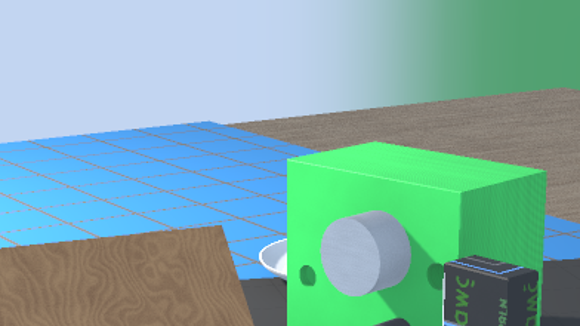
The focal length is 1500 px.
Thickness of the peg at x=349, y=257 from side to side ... 4 cm
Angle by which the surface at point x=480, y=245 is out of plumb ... 0°
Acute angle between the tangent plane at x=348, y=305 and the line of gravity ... 0°
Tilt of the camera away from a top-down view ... 79°
